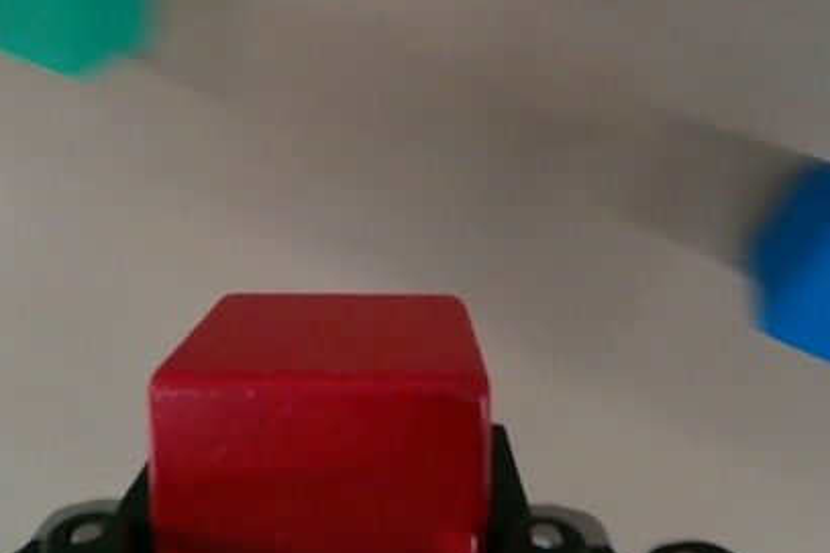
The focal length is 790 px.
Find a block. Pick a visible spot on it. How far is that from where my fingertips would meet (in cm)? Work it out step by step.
Where the fingertips would meet: pixel (342, 464), depth ≈ 16.4 cm
Block: pixel (319, 423), depth ≈ 11.5 cm
Ahead = object depth - fingertip depth = 11.5 - 16.4 = -4.9 cm
Right of the fingertips ≈ 0.0 cm
Down from the fingertips ≈ -2.4 cm
Distance = √(ahead² + right² + down²) = √((-4.9)² + 0.0² + (-2.4)²) = 5.5 cm
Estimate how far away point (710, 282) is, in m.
0.32
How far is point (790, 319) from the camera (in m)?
0.27
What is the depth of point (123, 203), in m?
0.40
